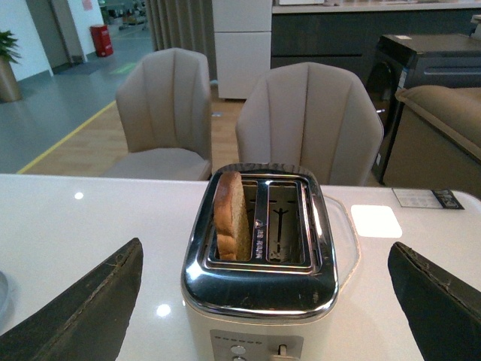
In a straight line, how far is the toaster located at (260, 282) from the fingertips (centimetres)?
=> About 18.6 centimetres from the toaster located at (260, 282).
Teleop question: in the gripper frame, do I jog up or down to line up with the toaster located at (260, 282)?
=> It's down.
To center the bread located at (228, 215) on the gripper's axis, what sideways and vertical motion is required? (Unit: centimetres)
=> It's 2.1 centimetres left and 11.3 centimetres down in the gripper's frame.
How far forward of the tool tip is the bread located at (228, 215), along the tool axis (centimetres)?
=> Close to 17.6 centimetres.
